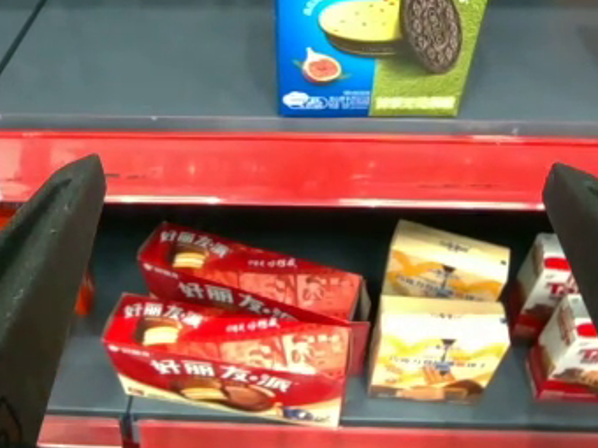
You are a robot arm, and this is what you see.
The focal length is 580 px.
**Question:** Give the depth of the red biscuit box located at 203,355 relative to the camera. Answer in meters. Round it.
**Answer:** Approximately 0.54 m.

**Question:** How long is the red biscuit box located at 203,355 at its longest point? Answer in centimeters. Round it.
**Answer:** I make the red biscuit box located at 203,355 about 23 cm.

